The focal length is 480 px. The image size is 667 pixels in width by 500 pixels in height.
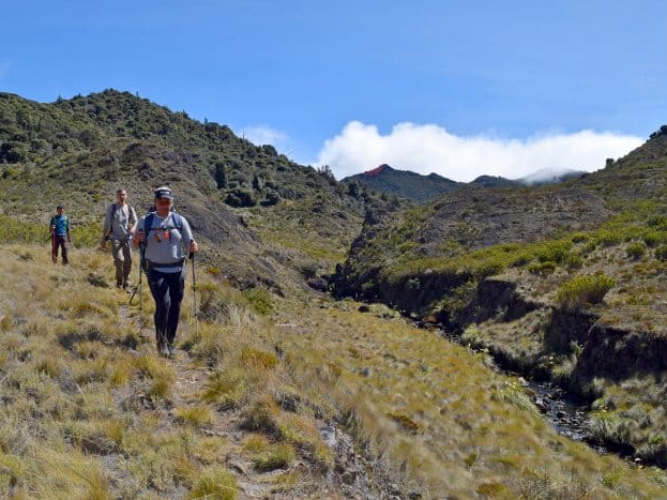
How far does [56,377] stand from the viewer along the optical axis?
5.61 m

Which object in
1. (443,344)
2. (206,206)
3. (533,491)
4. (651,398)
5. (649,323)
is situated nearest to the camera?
(533,491)

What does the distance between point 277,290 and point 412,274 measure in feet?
31.9

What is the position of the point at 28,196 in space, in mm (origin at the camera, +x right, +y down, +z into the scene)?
(-24108, -4223, 37250)

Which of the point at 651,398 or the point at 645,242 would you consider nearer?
the point at 651,398

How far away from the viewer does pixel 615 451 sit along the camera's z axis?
11.3 metres

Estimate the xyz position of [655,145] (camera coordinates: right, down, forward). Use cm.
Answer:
(3639, -1185, 5548)

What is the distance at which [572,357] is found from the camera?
16.3 meters

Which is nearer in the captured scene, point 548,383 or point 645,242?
point 548,383

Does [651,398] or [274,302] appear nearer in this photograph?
[651,398]

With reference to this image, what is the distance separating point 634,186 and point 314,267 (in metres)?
28.7

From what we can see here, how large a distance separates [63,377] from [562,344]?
16286 mm

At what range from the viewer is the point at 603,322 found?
52.3ft

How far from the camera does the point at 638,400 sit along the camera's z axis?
12.5 meters

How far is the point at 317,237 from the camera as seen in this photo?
69.5 m

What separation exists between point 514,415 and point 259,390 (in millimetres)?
8537

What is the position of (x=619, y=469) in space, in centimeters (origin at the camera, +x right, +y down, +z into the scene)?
(571, 439, 980)

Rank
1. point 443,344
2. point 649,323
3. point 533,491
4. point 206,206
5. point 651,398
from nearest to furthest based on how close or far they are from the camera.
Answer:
point 533,491 < point 651,398 < point 649,323 < point 443,344 < point 206,206

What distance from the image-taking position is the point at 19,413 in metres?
4.53

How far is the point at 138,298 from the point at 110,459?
23.2 ft

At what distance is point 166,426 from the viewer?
5046 mm

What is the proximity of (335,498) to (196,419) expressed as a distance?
6.08 feet

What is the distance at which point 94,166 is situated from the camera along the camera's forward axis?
43.6 metres
